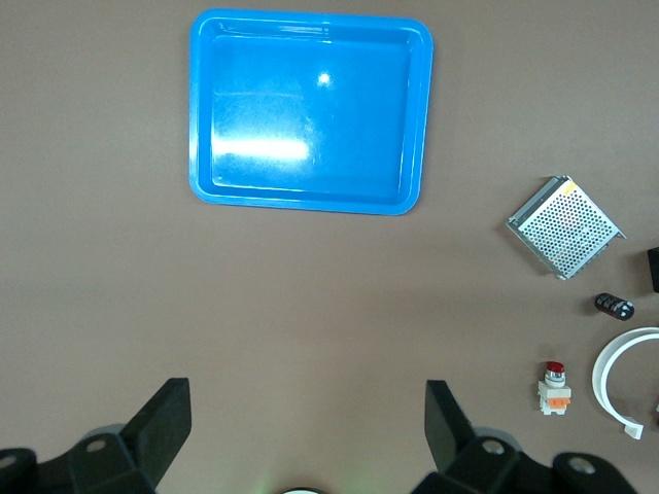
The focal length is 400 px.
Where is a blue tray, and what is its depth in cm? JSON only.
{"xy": [310, 102], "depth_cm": 57.9}
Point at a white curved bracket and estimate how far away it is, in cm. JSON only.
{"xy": [634, 337], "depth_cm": 61.7}
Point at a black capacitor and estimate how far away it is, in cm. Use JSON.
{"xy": [621, 309], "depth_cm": 56.7}
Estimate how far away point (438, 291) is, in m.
0.621
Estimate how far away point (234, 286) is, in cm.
62.7
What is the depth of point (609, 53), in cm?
55.9
